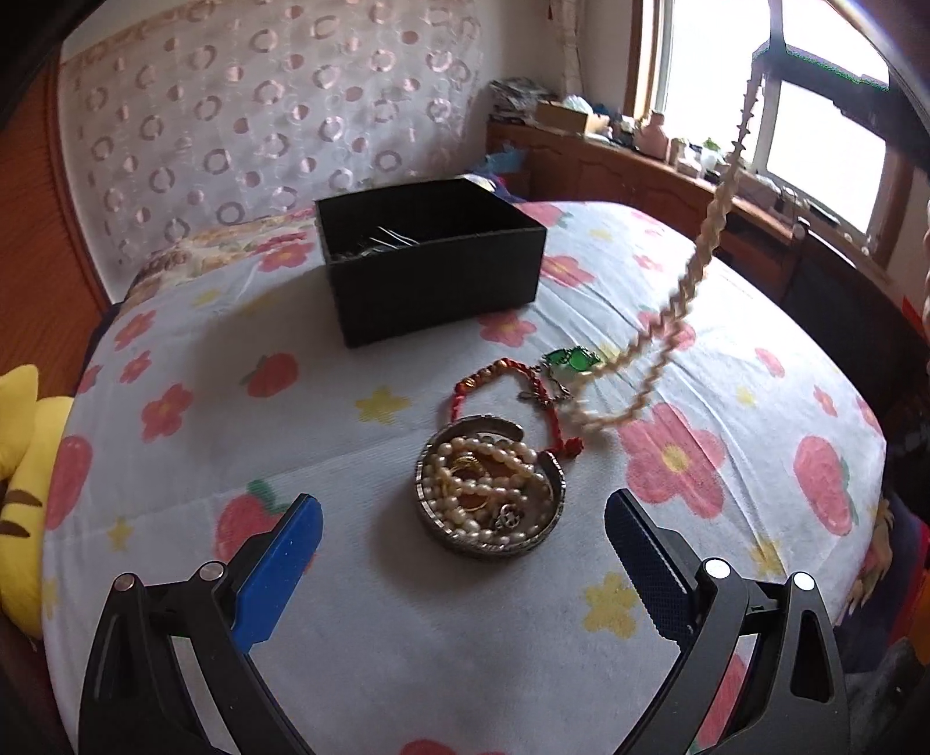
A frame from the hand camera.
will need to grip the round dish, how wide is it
Approx. 0.059 meters
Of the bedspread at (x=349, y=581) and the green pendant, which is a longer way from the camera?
The green pendant
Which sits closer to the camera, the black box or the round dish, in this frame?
The round dish
